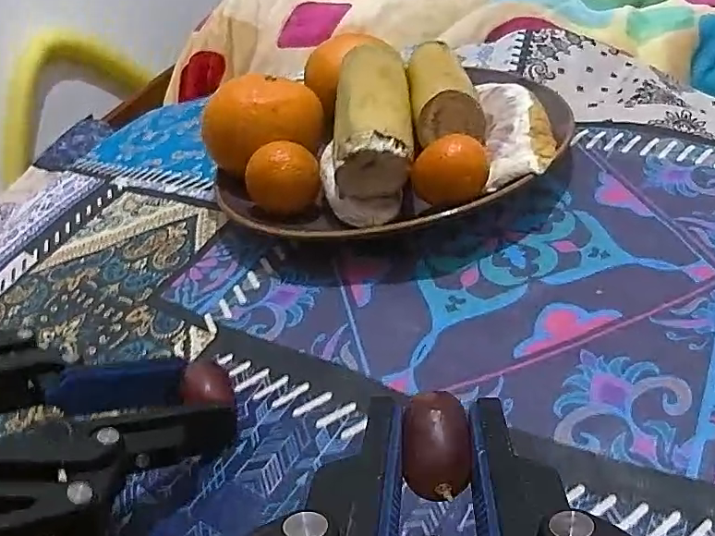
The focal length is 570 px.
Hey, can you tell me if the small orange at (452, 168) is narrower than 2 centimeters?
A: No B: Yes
A
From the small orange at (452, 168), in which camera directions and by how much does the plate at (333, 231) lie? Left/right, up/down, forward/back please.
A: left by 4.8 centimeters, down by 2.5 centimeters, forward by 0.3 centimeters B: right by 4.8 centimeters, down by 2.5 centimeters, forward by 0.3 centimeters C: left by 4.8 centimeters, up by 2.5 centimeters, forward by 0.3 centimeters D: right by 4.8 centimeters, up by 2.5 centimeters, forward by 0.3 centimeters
A
